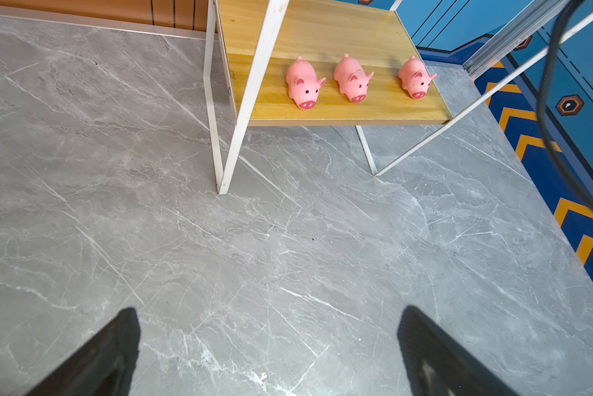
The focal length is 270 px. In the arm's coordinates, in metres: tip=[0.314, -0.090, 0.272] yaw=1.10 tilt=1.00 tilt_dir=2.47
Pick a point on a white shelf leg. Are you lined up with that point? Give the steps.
White shelf leg: at (502, 83)
Going straight down, the gripper lands at: (203, 328)
Offset right in the picture ≈ 0.275 m
Offset up in the picture ≈ 0.213 m
Picture right, in the arm's axes = (cos(yaw), sin(yaw)) = (cos(1.10), sin(1.10)) = (0.454, 0.891)
Picture up, in the arm's axes = (-sin(yaw), cos(yaw)) = (-0.891, 0.454)
Move = offset right · picture right + offset up · picture up = 0.275 · (0.454, 0.891) + 0.213 · (-0.891, 0.454) = (-0.065, 0.342) m
Target = tip + move = (0.314, -0.090) + (-0.065, 0.342) = (0.249, 0.252) m
Length of the move = √((-0.065)² + 0.342²) = 0.348 m
Lined up (within 0.02 m)? 0.348 ≥ 0.02, so no
